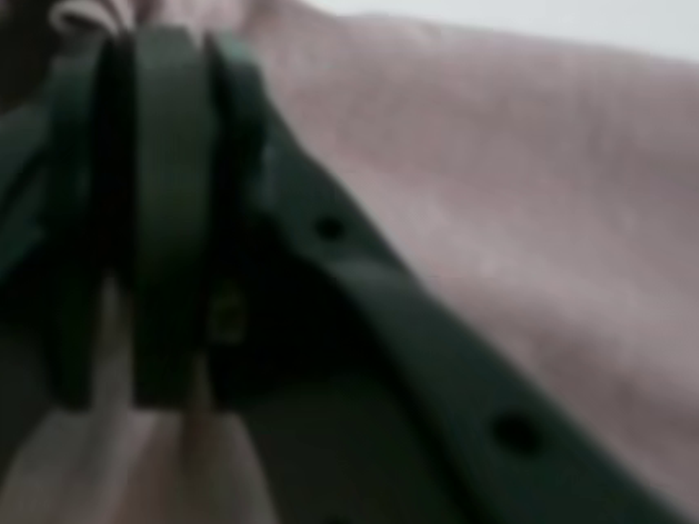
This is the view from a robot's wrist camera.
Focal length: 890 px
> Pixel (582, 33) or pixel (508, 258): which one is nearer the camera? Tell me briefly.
Pixel (508, 258), it seems.
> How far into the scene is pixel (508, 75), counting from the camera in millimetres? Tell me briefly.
Maybe 230 millimetres.
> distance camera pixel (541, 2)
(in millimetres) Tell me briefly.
255 millimetres from the camera.
